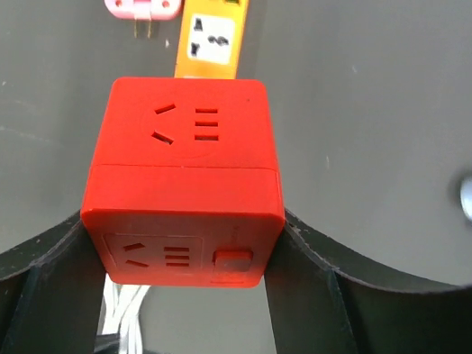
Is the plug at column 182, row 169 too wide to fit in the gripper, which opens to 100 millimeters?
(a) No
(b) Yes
(a) No
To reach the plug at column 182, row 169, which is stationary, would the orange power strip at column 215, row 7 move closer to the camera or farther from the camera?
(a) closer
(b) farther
(a) closer
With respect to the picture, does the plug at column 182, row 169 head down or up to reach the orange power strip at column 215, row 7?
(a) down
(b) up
(b) up
